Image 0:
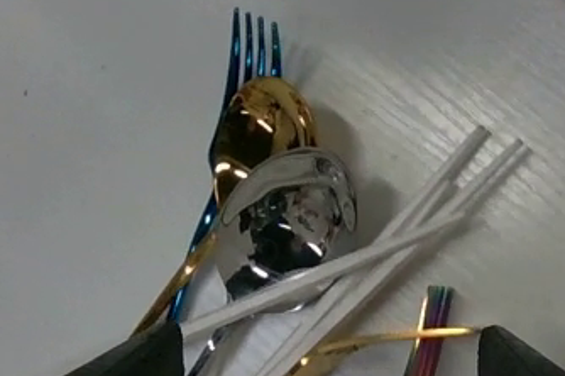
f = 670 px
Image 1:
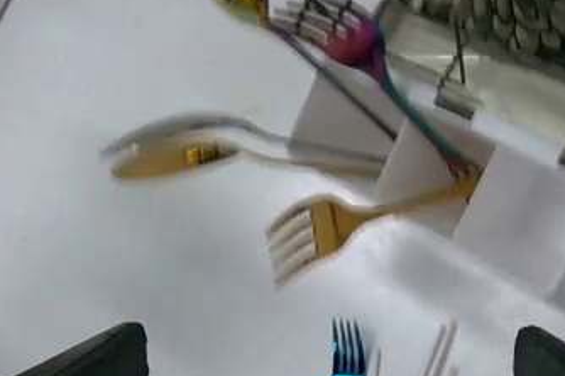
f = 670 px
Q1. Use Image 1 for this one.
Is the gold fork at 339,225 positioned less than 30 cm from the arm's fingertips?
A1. Yes.

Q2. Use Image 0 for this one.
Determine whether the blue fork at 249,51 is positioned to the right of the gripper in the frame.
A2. No.

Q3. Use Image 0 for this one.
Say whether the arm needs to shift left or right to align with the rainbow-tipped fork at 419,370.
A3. I'm going with right.

